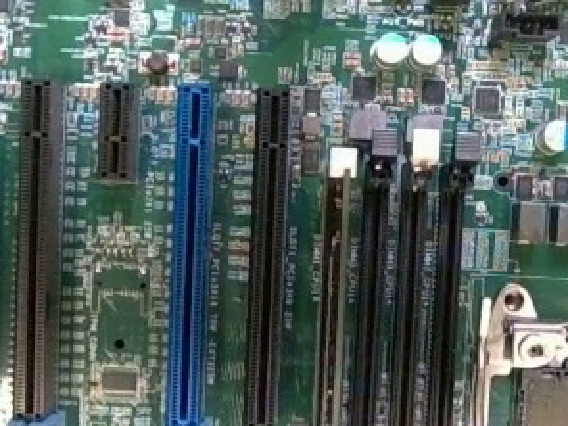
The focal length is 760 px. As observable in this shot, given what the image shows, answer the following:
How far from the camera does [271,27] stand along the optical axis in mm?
205

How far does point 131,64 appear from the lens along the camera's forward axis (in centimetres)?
20.4

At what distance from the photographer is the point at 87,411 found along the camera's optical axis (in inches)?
8.00

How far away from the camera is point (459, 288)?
0.204 m

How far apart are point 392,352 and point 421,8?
0.092 metres

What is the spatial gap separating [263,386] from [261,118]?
0.231 ft

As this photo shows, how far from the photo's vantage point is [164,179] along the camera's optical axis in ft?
0.669

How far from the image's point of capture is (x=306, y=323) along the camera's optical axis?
0.668 ft

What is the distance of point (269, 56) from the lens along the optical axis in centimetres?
20.5

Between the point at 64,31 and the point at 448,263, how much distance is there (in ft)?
0.392

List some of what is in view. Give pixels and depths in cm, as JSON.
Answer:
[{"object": "blue socket", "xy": [189, 260], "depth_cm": 19.7}]

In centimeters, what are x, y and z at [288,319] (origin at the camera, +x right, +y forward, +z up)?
(0.1, 20.3, -2.9)

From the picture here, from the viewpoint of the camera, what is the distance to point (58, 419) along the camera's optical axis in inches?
7.92

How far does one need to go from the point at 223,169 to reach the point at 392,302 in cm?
5.8

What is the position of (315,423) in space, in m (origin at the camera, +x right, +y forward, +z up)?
(0.009, 0.202, -0.057)
